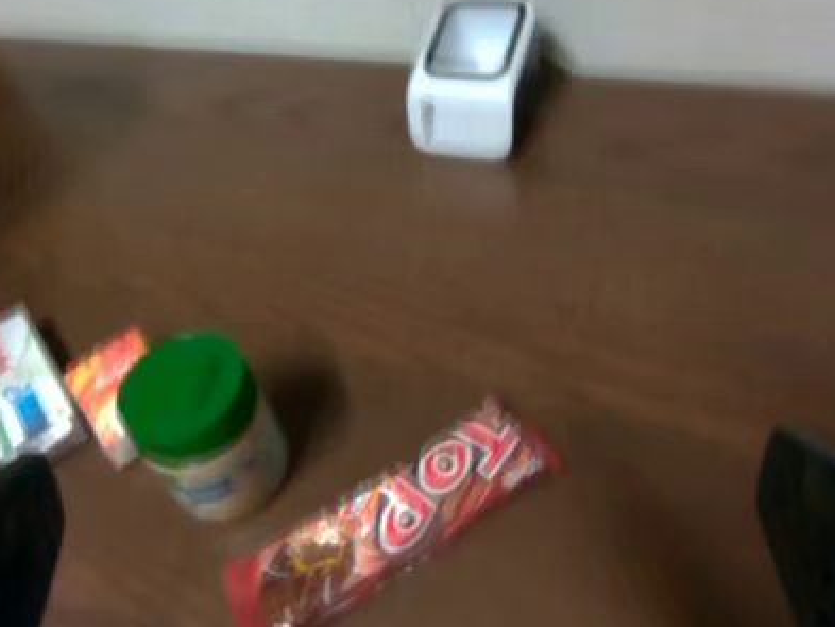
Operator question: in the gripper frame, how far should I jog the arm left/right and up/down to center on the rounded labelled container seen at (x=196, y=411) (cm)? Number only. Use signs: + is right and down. (-9.3, 13.0)
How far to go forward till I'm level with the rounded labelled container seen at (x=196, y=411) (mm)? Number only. 184
